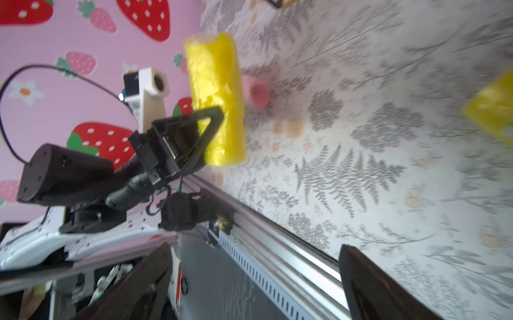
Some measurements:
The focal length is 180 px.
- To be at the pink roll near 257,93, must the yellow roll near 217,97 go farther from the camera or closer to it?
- Farther.
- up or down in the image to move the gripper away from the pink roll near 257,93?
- Down.
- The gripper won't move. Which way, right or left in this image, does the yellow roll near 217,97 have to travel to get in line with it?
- Right.
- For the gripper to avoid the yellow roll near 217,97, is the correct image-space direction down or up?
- Down.
